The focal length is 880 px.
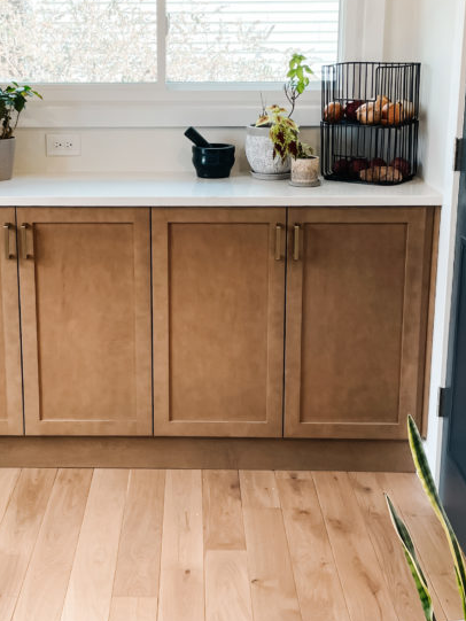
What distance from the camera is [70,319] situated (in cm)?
284

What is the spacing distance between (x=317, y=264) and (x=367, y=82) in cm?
71

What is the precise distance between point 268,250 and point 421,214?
485 millimetres

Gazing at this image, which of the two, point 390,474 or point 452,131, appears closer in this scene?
point 452,131

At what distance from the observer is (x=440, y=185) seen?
9.07 feet

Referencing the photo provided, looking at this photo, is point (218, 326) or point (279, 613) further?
point (218, 326)

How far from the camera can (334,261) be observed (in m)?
2.81

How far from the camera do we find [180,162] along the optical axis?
3151mm

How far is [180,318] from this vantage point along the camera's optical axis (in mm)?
2853

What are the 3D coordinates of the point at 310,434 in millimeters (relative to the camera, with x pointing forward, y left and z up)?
(2982, -251, -403)

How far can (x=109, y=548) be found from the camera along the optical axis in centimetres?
257

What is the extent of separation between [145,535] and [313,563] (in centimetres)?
49

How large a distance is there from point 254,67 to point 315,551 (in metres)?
1.63

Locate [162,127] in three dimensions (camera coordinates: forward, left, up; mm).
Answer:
(3112, 251, 653)

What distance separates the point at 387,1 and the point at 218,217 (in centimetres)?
98

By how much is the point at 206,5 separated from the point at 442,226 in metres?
1.13

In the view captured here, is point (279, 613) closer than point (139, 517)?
Yes

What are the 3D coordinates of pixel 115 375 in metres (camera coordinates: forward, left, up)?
(2.91, 0.39, -0.21)

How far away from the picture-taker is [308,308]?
2.85 m

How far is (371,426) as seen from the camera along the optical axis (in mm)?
2981

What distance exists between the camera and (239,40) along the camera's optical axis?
3065 mm
